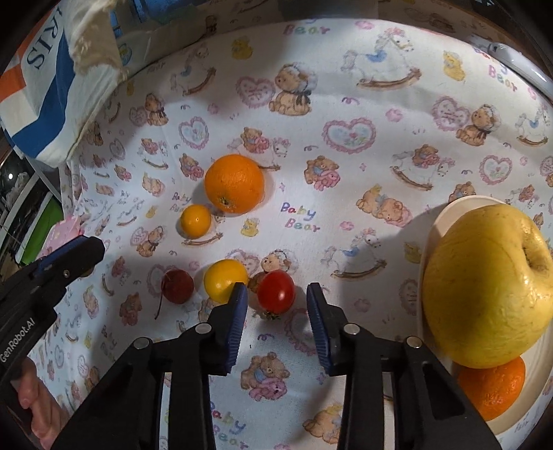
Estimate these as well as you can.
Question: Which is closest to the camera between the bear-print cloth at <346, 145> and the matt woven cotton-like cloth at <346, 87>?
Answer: For the bear-print cloth at <346, 145> versus the matt woven cotton-like cloth at <346, 87>, closer to the camera is the matt woven cotton-like cloth.

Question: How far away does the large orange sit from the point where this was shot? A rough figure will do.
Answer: The z-distance from the camera to the large orange is 0.16 m.

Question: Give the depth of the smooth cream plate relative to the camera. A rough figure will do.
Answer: In this image, the depth of the smooth cream plate is roughly 0.12 m.

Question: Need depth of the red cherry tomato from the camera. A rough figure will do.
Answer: The red cherry tomato appears at a camera distance of 0.12 m.

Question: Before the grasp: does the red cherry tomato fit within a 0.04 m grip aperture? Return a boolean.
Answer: true

